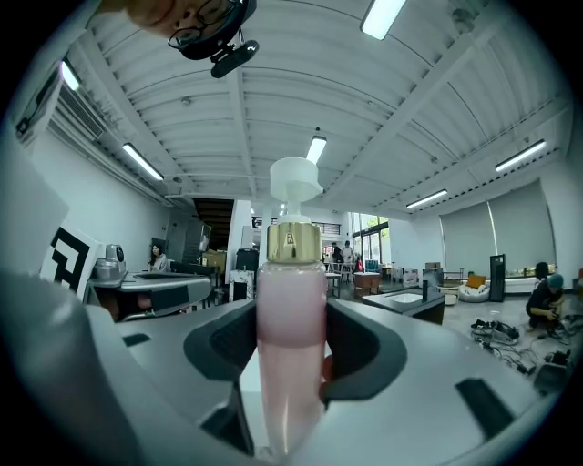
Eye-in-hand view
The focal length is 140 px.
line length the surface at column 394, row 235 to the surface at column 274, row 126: 5.64 meters
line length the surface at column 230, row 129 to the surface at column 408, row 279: 6.48 meters
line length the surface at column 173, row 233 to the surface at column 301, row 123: 6.14 meters
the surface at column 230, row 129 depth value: 1.75 meters
